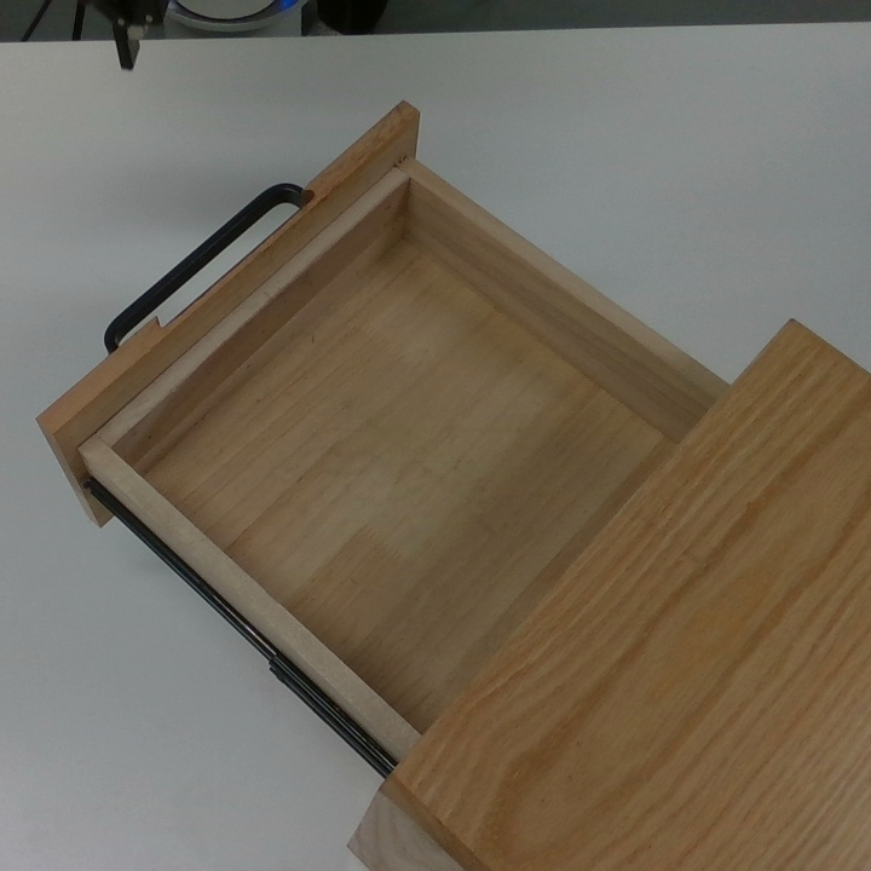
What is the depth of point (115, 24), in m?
0.645
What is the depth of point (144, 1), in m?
0.624
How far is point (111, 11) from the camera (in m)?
0.636
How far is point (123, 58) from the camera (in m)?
0.673
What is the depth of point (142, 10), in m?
0.630
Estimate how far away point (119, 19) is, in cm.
64.1
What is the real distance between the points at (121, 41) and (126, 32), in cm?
0.7
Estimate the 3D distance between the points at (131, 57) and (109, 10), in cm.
4.4
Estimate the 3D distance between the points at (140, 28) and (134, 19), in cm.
2.0
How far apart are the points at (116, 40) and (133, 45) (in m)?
0.012
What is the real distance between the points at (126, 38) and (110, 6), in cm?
3.1
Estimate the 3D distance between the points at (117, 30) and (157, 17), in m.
0.033
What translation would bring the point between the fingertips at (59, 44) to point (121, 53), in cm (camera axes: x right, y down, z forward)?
4.3, 1.4, -2.1
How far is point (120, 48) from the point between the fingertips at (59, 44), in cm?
5.1
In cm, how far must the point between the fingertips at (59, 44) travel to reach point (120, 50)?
5.1
